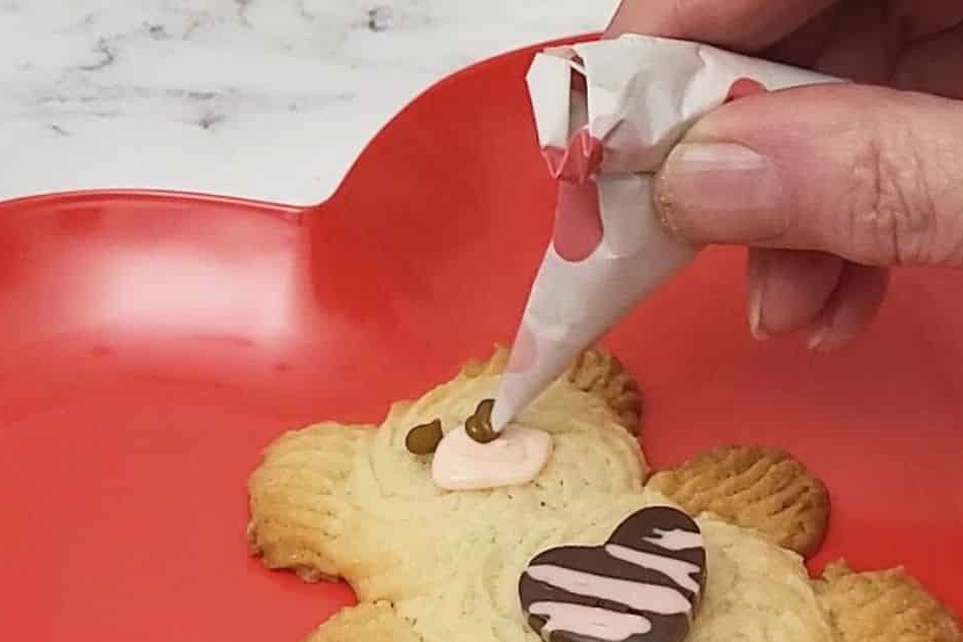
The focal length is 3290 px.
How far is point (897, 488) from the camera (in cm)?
49.8
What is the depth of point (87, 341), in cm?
52.0
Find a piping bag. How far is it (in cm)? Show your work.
Pixel: (614, 185)
Edges: (499, 429), (673, 41)
Size in pixels = √((673 - 499)² + (429 - 41)²) = 425 px
Physical size ≈ 5.9 cm
Depth = focal length × physical size / size in pixels = 3290 × 5.9 / 425 = 45.7 cm
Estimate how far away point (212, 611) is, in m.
0.48
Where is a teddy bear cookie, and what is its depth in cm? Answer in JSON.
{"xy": [581, 626], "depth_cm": 45.5}
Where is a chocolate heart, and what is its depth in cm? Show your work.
Pixel: (621, 592)
Edges: (530, 627), (707, 559)
Size in pixels = √((707 - 530)² + (627 - 559)²) = 190 px
Physical size ≈ 2.6 cm
Depth = focal length × physical size / size in pixels = 3290 × 2.6 / 190 = 45.0 cm
